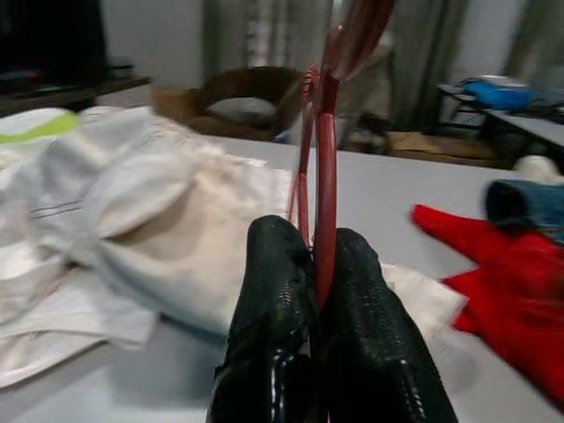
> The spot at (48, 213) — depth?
Estimated at 11.4 in.
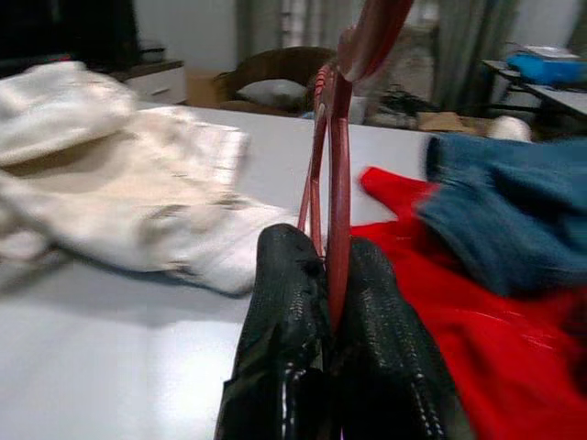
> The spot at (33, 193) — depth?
Estimated at 11.0 in.
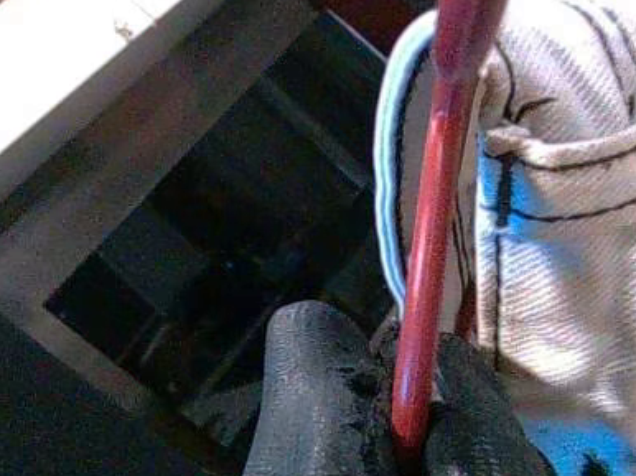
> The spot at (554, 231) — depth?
Estimated at 4.1 in.
